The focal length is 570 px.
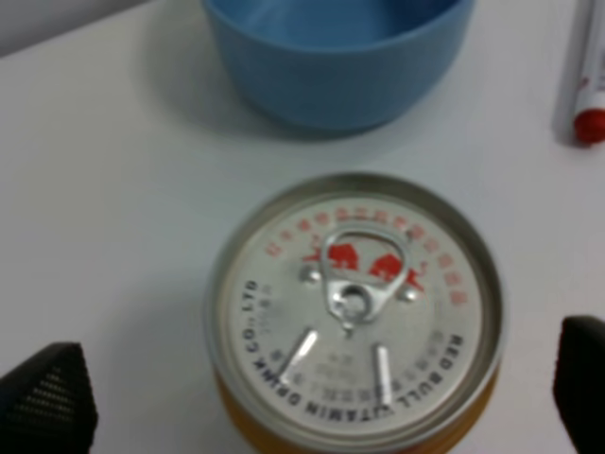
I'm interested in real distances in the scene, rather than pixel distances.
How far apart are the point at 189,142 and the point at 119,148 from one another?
0.130 ft

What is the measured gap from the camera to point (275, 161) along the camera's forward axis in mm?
316

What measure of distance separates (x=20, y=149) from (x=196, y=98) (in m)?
0.103

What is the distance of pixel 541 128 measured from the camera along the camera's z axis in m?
0.315

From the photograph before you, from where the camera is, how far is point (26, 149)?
32.9 centimetres

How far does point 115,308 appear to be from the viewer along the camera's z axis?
27.5 centimetres

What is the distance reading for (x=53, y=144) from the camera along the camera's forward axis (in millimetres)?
332

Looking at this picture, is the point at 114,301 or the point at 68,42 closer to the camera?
the point at 114,301

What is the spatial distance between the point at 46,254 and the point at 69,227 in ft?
0.059

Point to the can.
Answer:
[354, 306]

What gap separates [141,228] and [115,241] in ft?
0.046

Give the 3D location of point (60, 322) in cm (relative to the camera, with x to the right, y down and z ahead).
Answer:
(-11.3, 4.7, 27.3)

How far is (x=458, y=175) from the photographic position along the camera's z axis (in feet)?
0.987

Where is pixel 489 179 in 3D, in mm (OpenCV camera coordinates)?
(97, -22, 298)

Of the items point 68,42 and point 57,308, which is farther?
point 68,42

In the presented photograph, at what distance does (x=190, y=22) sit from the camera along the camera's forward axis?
0.383m

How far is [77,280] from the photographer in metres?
0.284
